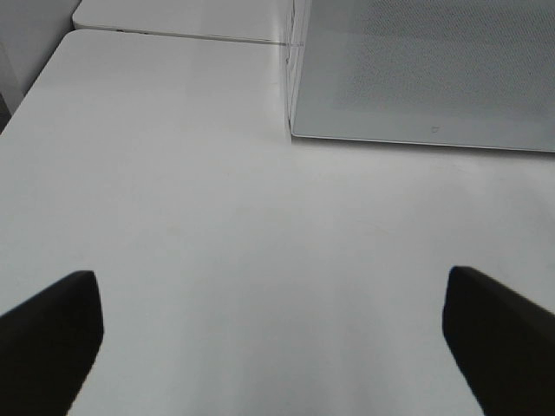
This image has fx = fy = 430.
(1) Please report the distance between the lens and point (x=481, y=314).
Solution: about 0.104 meters
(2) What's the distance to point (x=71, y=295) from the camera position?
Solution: about 0.103 meters
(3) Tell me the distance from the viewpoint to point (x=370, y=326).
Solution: about 0.380 meters
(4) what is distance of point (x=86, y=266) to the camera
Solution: about 0.399 meters
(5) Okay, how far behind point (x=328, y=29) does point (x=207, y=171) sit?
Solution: about 0.077 meters
